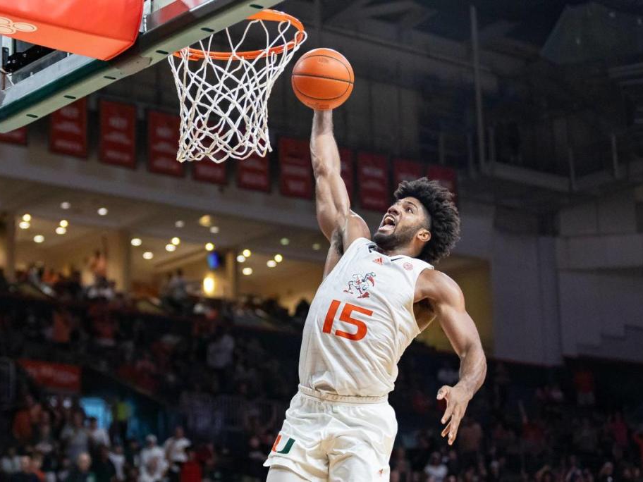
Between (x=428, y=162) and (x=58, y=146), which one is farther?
(x=428, y=162)

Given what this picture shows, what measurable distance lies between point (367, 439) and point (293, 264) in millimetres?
23105

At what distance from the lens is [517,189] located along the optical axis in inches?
985

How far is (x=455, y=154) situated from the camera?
967 inches

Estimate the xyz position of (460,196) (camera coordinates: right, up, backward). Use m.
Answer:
(3.10, 0.98, -25.06)

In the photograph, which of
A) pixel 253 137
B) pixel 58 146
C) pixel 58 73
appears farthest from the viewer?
pixel 58 146

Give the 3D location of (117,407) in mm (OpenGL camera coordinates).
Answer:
(-3151, -2575, -17410)

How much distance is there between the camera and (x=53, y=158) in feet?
68.3

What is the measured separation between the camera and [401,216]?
203 inches

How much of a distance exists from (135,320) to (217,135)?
1464cm

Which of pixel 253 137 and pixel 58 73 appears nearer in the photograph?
pixel 58 73

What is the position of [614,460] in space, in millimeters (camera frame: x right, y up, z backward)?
(5100, -3823, -19619)

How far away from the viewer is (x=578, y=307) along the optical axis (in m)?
26.4

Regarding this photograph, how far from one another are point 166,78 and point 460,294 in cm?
1756

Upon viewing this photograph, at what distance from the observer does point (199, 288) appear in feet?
85.6

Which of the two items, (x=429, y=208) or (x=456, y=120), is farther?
(x=456, y=120)

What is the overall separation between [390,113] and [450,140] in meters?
1.46

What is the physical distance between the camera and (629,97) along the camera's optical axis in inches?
881

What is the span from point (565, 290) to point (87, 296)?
1156 centimetres

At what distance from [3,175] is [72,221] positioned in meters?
4.43

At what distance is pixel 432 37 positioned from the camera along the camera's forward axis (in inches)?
978

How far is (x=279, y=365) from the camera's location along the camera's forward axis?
21282mm

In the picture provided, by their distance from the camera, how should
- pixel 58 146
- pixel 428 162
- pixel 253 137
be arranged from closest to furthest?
pixel 253 137 < pixel 58 146 < pixel 428 162
